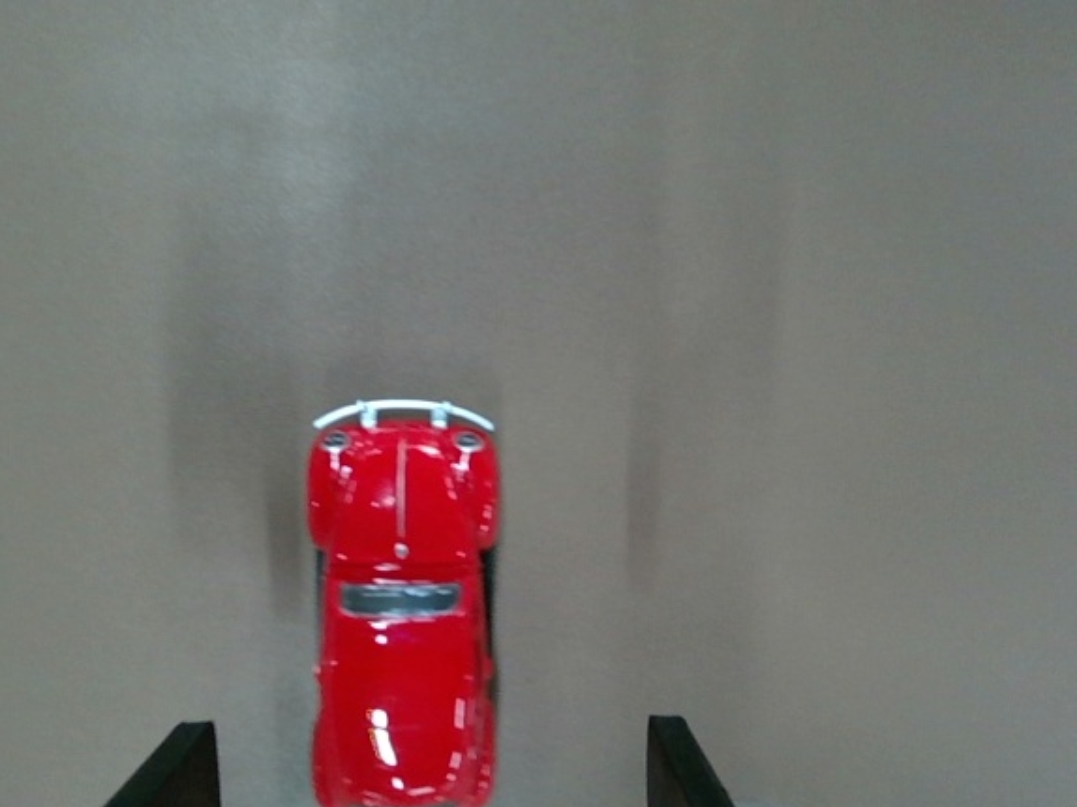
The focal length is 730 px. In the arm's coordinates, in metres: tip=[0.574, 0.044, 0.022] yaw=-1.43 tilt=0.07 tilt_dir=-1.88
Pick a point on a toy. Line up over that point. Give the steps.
Toy: pixel (404, 639)
Spot straight below the gripper: (436, 731)
Offset right in the image ≈ -0.007 m
Offset up in the image ≈ 0.022 m
Image right, in the arm's axes = (cos(yaw), sin(yaw)) = (cos(-1.43), sin(-1.43)) = (0.140, -0.990)
Image up, in the arm's axes = (-sin(yaw), cos(yaw)) = (0.990, 0.140)
Move = offset right · image right + offset up · image up = -0.007 · (0.140, -0.990) + 0.022 · (0.990, 0.140) = (0.021, 0.010) m
New position = tip + move = (0.574, 0.044) + (0.021, 0.010) = (0.595, 0.054) m
Length of the move = √(0.021² + 0.010²) = 0.023 m
Already lined up (within 0.02 m)? 0.023 ≥ 0.02, so no
